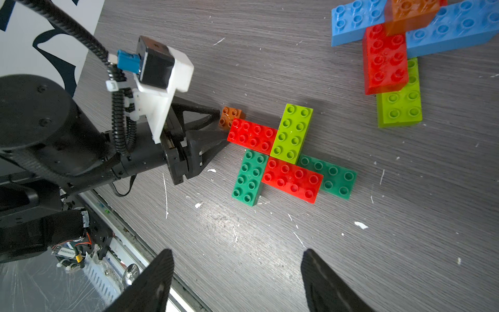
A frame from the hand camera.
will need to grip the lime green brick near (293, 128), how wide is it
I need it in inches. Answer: Around 1.3 inches
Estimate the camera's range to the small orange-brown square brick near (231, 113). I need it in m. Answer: Around 0.269 meters
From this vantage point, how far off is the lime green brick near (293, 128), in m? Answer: Around 0.206 meters
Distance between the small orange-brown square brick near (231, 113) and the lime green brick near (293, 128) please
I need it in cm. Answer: Around 10.4 centimeters
